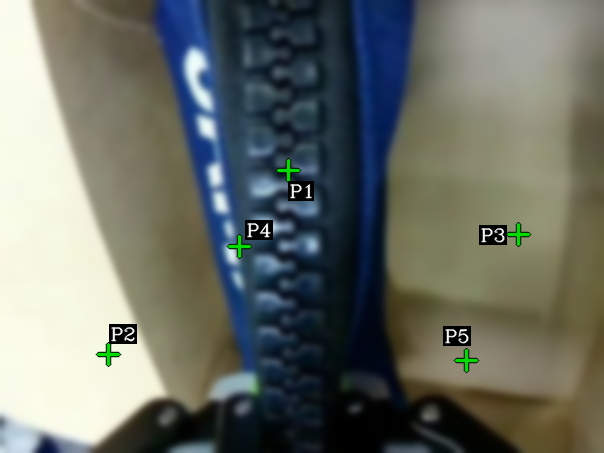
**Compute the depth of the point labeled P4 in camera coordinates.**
8.7 cm

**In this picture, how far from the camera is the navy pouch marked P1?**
8.0 cm

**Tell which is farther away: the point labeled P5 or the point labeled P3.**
The point labeled P5

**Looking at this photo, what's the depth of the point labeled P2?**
19.2 cm

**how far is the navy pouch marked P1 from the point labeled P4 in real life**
1.7 cm

